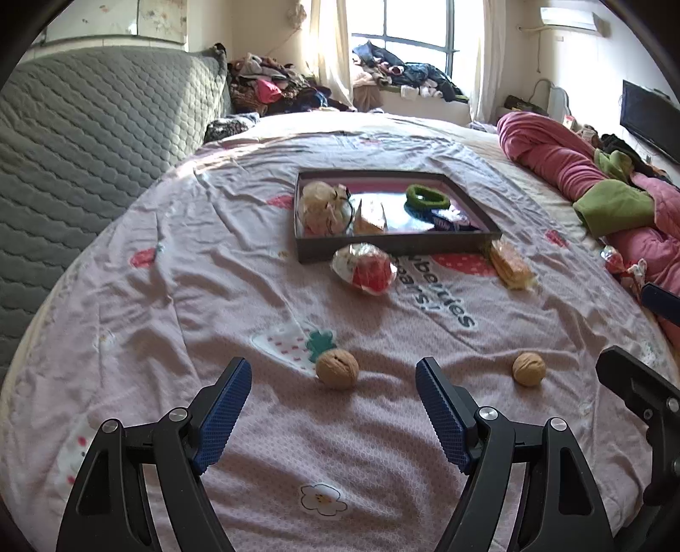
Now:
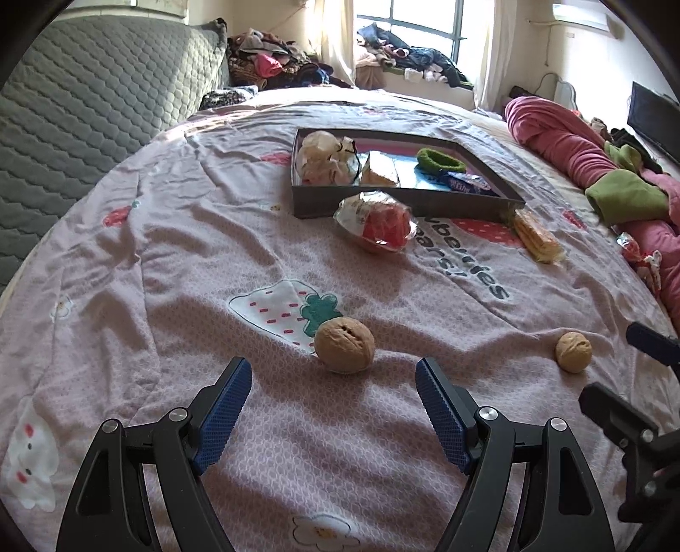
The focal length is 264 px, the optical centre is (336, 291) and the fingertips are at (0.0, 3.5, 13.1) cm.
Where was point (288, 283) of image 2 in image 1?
[296, 323]
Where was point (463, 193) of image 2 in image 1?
[442, 232]
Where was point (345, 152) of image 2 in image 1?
[340, 200]
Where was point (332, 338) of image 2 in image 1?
[327, 365]
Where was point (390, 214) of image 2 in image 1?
[373, 265]
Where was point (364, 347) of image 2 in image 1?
[350, 370]
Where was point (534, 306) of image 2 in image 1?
[497, 332]
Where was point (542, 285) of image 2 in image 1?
[509, 311]
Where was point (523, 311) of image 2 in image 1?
[485, 337]
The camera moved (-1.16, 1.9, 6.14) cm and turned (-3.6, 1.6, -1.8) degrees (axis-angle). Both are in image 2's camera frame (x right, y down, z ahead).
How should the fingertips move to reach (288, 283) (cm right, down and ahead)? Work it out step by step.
Same point in image 1: (296, 323)
Lens distortion: small
Without the rotation = (296, 323) rotated by (3.6, -1.6, 1.8) degrees = (288, 305)
Shift in y = 305 - 283 = 22 px
Pixels from centre = 305 - 291 = 14 px
Depth = (focal length * move down - pixels from centre * move ahead) / shift = (264 * 1.9 - 14 * 6.14) / 22 = (501.6 - 85.96) / 22 = 415.64 / 22 = 18.9 cm
Right of the camera = (x - centre x) * depth / focal length = (288 - 336) * 18.9 / 264 = -3.4 cm
Down from the camera = (y - centre y) * depth / focal length = (283 - 291) * 18.9 / 264 = -0.6 cm
From the fingertips = (right, down, depth) - fingertips = (-3.4, -0.6, 18.9) - (0.0, 3.5, 13.1) = (-3.4, -4.1, 5.8) cm
Would the fingertips close on that exact spot? no
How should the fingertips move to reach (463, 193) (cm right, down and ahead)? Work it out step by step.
Same point in image 1: (442, 232)
Lens distortion: too large to triangulate
Estimated depth ~ 26.0 cm
Right of the camera ~ 14.4 cm
Down from the camera ~ -11.2 cm
From the fingertips = (right, down, depth) - fingertips = (14.4, -11.2, 26.0) - (0.0, 3.5, 13.1) = (14.4, -14.7, 12.9) cm
Would the fingertips close on that exact spot? no
